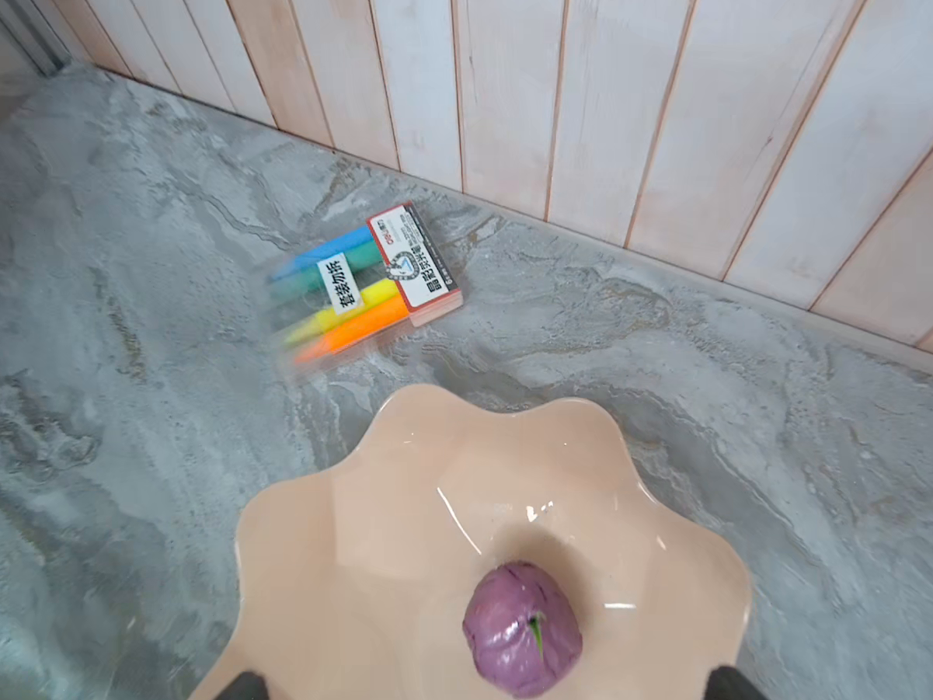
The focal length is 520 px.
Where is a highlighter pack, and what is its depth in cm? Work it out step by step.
Pixel: (371, 285)
Opposite edges: (277, 330), (435, 251)
Size in pixels = √((435 − 277)² + (330 − 251)²) = 177 px
Real size ≈ 12.2 cm
Depth = focal length × real size / size in pixels = 520 × 12.2 / 177 = 35.8 cm
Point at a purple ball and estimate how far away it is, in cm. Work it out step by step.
Pixel: (521, 628)
Opposite edges: (473, 653), (569, 605)
Size in pixels = √((569 − 473)² + (653 − 605)²) = 107 px
Real size ≈ 4.9 cm
Depth = focal length × real size / size in pixels = 520 × 4.9 / 107 = 23.8 cm
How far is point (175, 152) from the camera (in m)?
0.47
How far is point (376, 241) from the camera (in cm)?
38.8
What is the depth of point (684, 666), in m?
0.24
